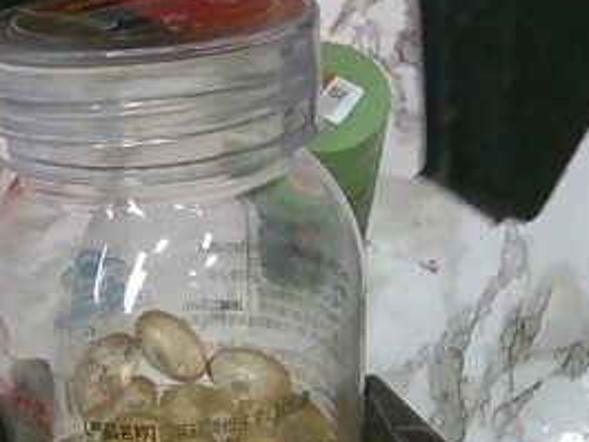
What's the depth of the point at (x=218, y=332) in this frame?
9.6 centimeters.
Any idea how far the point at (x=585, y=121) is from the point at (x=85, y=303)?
5.4 centimeters.
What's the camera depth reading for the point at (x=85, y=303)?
9.5 centimeters.
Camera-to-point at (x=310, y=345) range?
10.3 centimeters.
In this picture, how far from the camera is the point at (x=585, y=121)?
7.7 centimeters.
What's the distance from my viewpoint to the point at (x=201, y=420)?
9.7 centimeters.
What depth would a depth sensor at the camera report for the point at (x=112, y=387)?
9.6 centimeters.
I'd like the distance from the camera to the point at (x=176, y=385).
9.6 centimeters.
